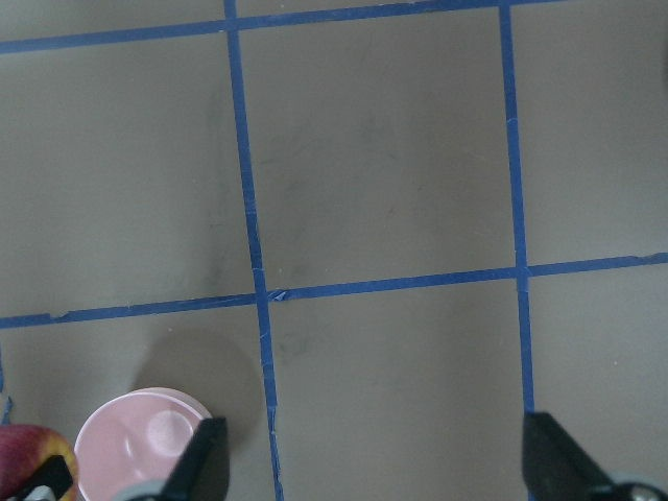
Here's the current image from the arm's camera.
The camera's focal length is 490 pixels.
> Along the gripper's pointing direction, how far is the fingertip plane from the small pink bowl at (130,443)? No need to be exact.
About 270 millimetres.
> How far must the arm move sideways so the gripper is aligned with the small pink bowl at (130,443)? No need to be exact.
Left by 204 millimetres.
